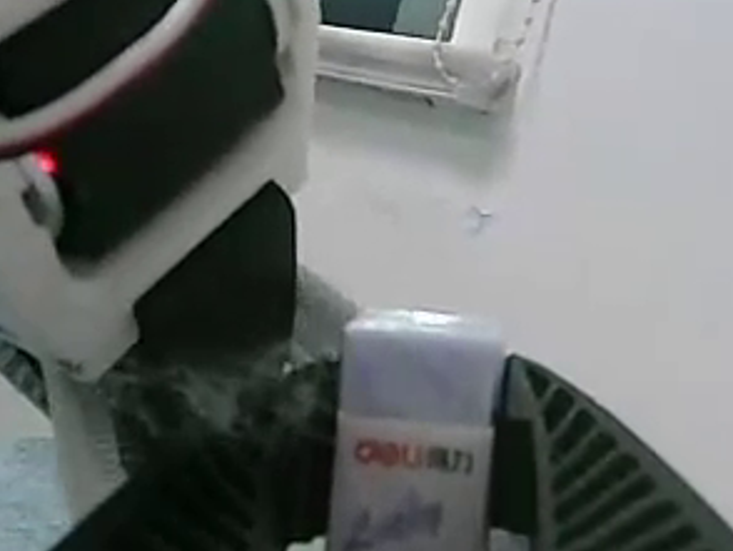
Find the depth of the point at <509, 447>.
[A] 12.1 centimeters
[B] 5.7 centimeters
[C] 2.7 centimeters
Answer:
A
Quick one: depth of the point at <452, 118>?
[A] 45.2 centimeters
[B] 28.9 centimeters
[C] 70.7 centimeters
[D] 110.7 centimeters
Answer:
C
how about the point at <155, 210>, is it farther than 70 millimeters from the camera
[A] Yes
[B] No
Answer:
A
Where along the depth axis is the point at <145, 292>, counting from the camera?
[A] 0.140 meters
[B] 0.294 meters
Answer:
A
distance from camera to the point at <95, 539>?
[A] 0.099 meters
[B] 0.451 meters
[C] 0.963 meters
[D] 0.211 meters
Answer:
A
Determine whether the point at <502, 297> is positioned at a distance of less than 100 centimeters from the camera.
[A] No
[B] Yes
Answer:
B
